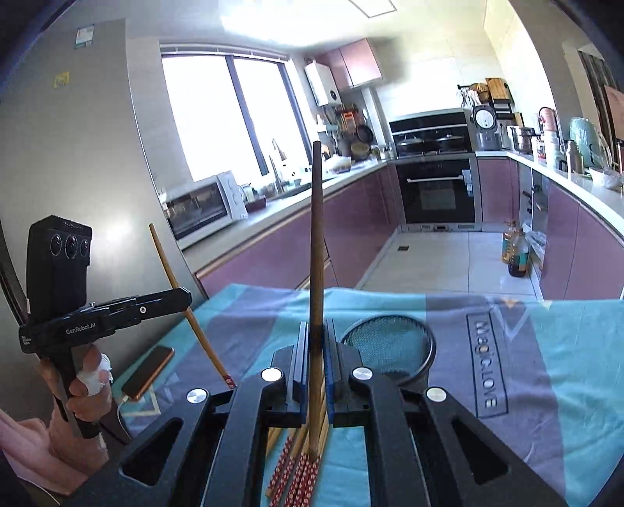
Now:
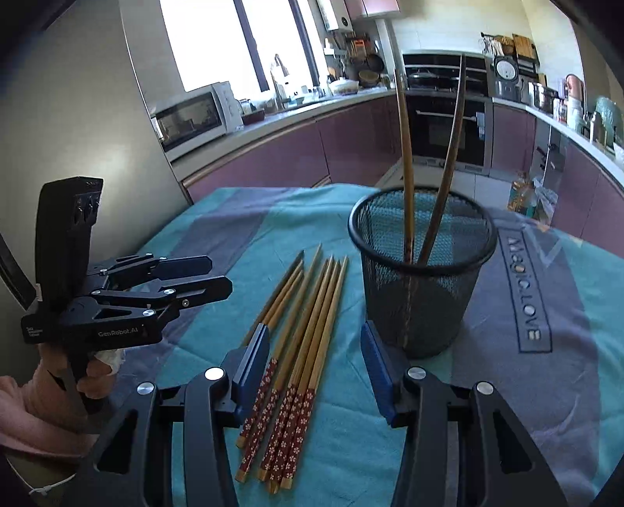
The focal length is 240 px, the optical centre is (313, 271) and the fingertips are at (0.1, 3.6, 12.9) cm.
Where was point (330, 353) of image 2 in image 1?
[331, 429]
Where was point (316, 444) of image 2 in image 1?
[322, 492]
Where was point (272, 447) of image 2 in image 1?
[291, 494]
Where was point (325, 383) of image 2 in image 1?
[328, 451]
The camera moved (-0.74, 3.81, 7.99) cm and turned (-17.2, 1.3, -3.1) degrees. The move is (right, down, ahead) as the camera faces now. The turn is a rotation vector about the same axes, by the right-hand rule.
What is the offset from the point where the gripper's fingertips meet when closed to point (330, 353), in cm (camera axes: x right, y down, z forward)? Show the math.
In image 1: (331, 429)
Lens distortion: large, but it mostly cancels out here
With the camera's turn undone = (331, 429) rotated by (17.2, -1.3, 3.1) degrees = (318, 341)
Parallax in x = 318 - 330 = -12 px
Pixels from centre = 318 - 313 = 5 px
Depth = (focal length * move right - pixels from centre * move ahead) / parallax = (240 * (-0.74) - 5 * 7.99) / (-12) = (-177.6 - 39.95) / (-12) = -217.55 / (-12) = 18.1 cm
Right of the camera ~ 1.3 cm
Down from the camera ~ 6.4 cm
Offset = (right, down, depth) - fingertips = (1.3, 6.4, 18.1) - (0.1, 3.6, 12.9) = (1.2, 2.8, 5.2) cm
Between the fingers? no
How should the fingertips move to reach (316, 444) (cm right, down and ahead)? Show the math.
In image 1: (322, 492)
Lens distortion: too large to triangulate
Depth ~ 13.1 cm
Right of the camera ~ 0.2 cm
Down from the camera ~ 11.6 cm
Offset = (right, down, depth) - fingertips = (0.2, 11.6, 13.1) - (0.1, 3.6, 12.9) = (0.1, 8.0, 0.2) cm
Between the fingers? no
